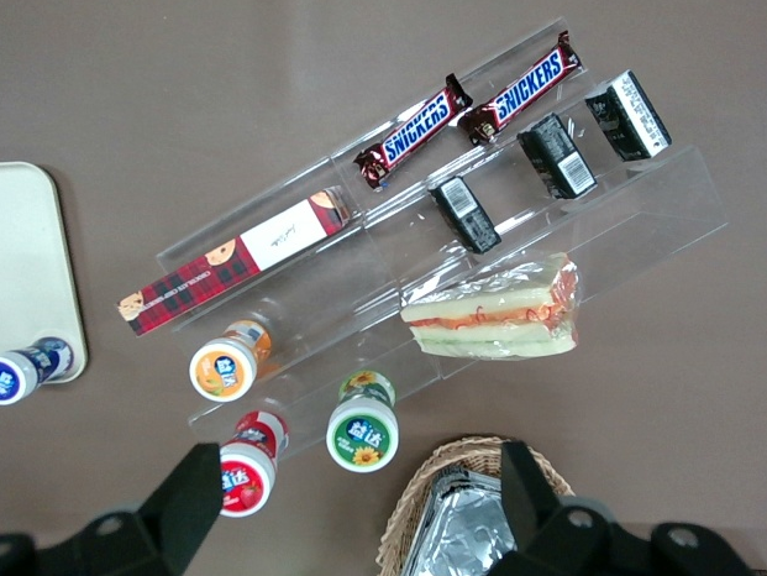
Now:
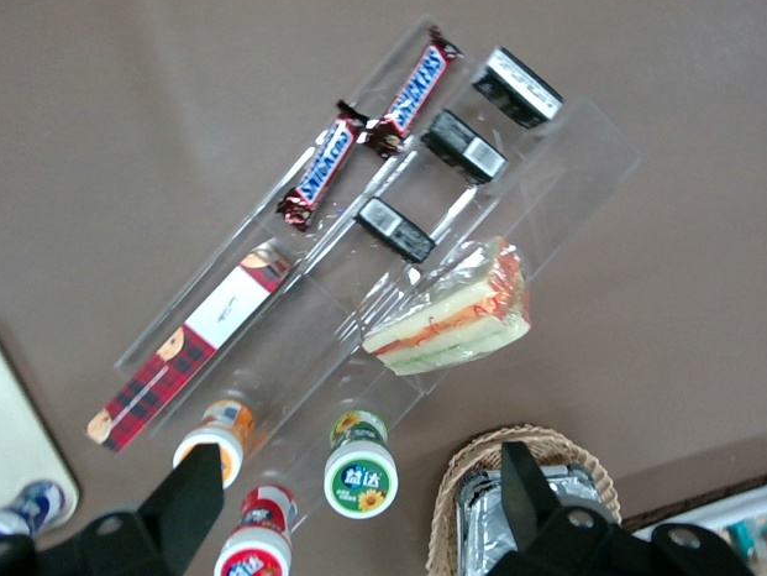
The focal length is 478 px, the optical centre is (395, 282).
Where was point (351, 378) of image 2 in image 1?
[373, 341]
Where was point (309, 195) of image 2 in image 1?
[391, 156]
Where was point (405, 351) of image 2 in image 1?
[441, 331]
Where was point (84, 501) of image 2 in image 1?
[89, 370]
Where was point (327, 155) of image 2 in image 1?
[422, 122]
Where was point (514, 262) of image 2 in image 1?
[572, 281]
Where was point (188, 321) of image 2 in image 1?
[242, 236]
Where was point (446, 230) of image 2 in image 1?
[511, 231]
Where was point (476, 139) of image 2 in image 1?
[574, 152]
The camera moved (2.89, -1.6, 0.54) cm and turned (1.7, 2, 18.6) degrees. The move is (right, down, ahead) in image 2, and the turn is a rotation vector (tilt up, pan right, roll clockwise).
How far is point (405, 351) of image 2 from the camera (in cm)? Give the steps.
In image 1: (441, 331)
Lens distortion: small
Without the rotation = (441, 331) rotated by (-1.7, -2, -18.6) degrees = (440, 330)
Shift in x = 440 − 405 = 35 px
Pixels from centre = 440 − 395 = 45 px
Depth = (focal length × move right − pixels from centre × move ahead) / shift = (478 × 2.89 − 45 × 0.54) / 35 = (1381.42 − 24.3) / 35 = 1357.12 / 35 = 38.8 cm
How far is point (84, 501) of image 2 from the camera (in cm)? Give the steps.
In image 1: (89, 370)
Lens distortion: small
Without the rotation = (89, 370) rotated by (-1.7, -2, -18.6) degrees = (111, 486)
Shift in x = 111 − 84 = 27 px
Pixels from centre = 111 − 395 = -284 px
Depth = (focal length × move right − pixels from centre × move ahead) / shift = (478 × 2.89 − (-284) × 0.54) / 27 = (1381.42 − (-153.36)) / 27 = 1534.78 / 27 = 56.8 cm
